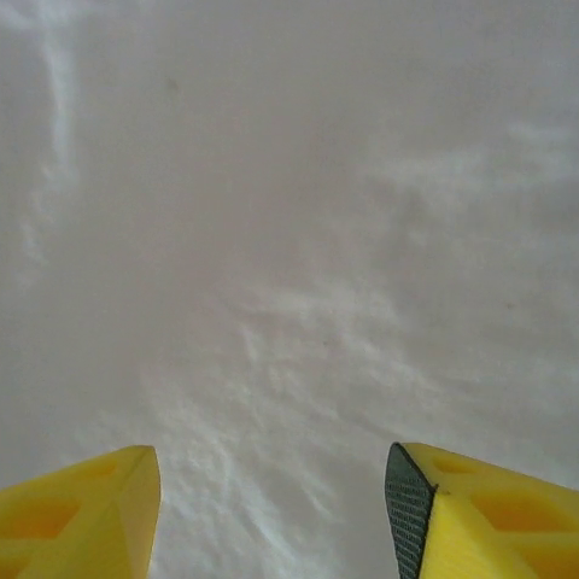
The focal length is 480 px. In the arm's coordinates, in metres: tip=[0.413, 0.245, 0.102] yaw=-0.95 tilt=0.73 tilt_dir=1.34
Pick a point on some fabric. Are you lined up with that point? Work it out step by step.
Fabric: pixel (308, 182)
Going straight down, the gripper lands at: (395, 404)
Offset right in the image ≈ -0.031 m
Offset up in the image ≈ 0.084 m
Image right, in the arm's axes = (cos(yaw), sin(yaw)) = (cos(-0.95), sin(-0.95)) = (0.582, -0.813)
Image up, in the arm's axes = (-sin(yaw), cos(yaw)) = (0.813, 0.582)
Move = offset right × image right + offset up × image up = -0.031 × (0.582, -0.813) + 0.084 × (0.813, 0.582) = (0.050, 0.074) m
Goal = tip + move = (0.413, 0.245) + (0.050, 0.074) = (0.463, 0.319) m
Distance to move = √(0.050² + 0.074²) = 0.089 m
Lined up (within 0.02 m)? 0.089 ≥ 0.02, so no
